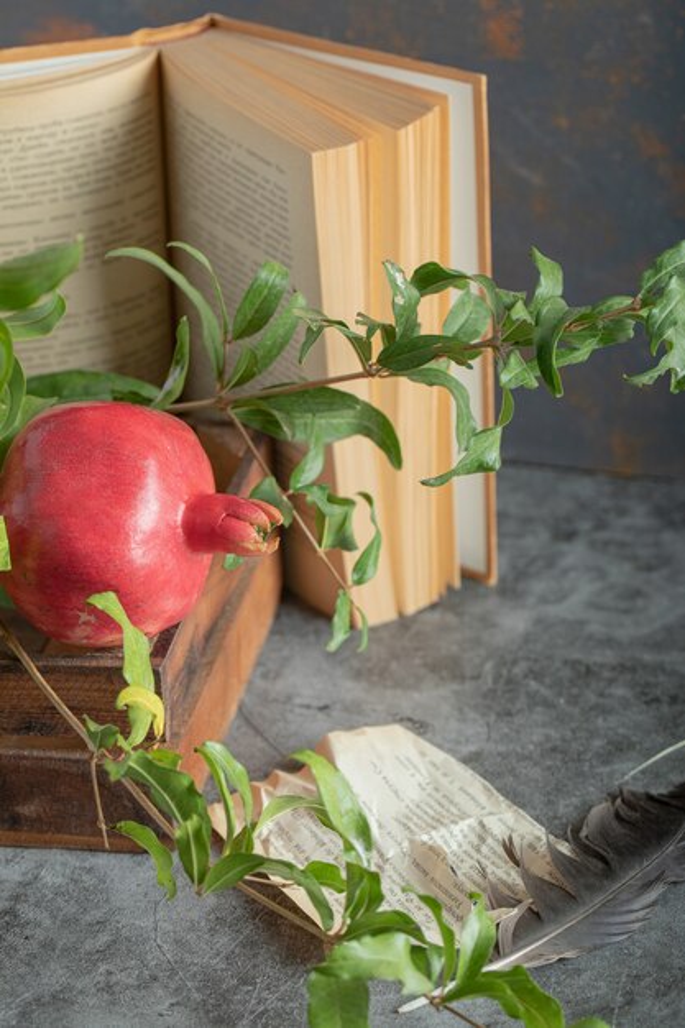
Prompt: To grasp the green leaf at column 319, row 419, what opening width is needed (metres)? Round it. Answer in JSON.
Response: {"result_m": 0.02}

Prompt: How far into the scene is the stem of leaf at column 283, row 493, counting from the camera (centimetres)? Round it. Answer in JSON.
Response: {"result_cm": 96}

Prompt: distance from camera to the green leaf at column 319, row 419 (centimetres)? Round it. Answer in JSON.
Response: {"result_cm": 90}

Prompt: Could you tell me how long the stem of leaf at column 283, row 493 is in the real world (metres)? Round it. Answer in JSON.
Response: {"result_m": 0.08}

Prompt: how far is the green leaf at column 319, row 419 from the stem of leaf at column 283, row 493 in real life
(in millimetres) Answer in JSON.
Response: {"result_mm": 70}

